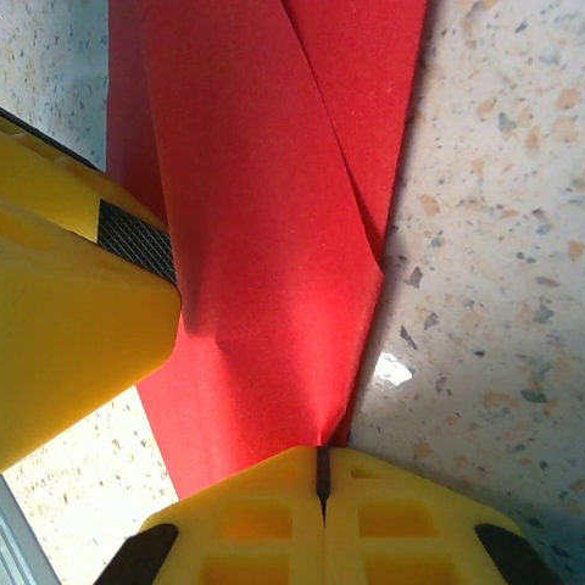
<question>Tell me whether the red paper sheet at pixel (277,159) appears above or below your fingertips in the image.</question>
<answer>Above.</answer>
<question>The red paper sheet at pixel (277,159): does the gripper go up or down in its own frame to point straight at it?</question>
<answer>Up.</answer>
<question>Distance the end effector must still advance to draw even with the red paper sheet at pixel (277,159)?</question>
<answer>About 20 millimetres.</answer>
